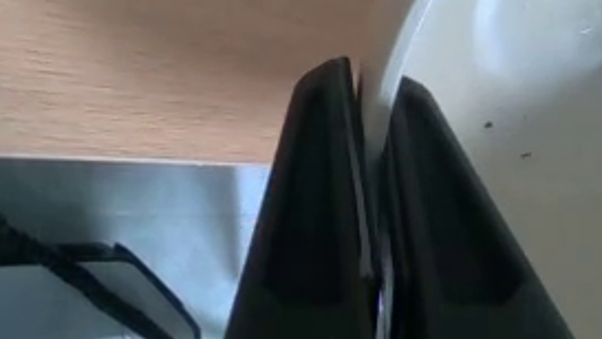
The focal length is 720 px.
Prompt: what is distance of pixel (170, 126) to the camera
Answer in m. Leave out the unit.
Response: 0.159

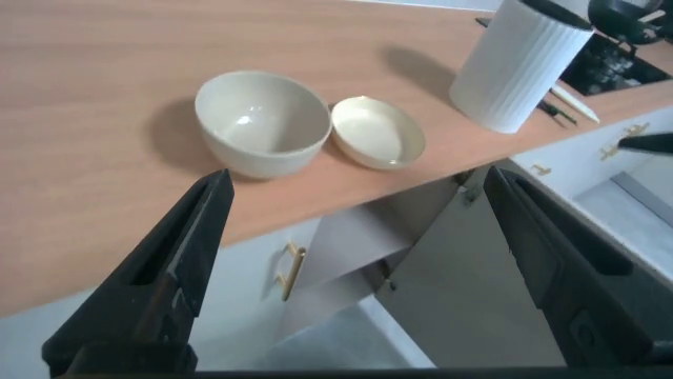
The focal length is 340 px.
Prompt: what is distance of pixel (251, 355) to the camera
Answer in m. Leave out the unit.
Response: 0.804

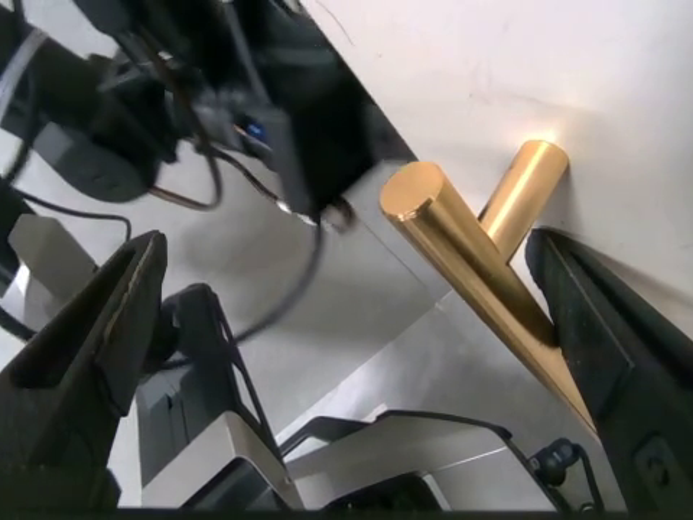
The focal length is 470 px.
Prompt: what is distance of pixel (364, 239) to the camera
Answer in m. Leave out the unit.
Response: 0.767

